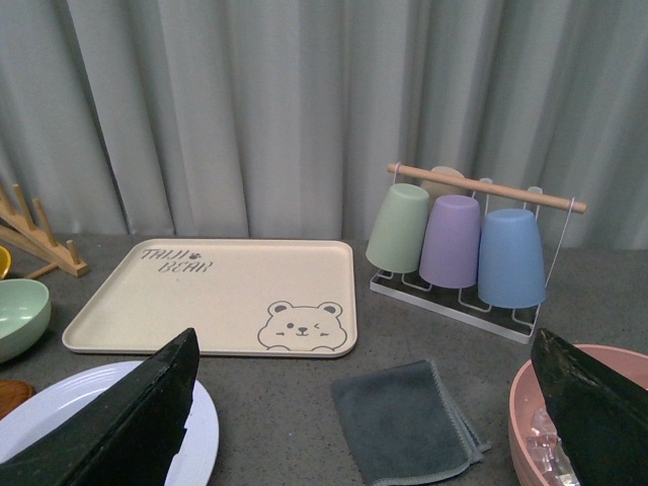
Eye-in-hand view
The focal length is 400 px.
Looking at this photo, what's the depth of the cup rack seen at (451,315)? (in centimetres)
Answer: 55.8 centimetres
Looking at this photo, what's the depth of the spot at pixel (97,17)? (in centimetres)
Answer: 55.9 centimetres
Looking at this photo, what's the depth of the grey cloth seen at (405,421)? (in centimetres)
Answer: 40.5 centimetres
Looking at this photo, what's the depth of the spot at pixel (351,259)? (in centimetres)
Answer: 67.8 centimetres
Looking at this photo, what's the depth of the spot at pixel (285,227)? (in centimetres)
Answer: 74.3 centimetres
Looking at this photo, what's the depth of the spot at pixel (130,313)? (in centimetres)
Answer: 57.0 centimetres
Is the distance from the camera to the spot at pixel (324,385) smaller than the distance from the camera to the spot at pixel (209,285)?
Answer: yes
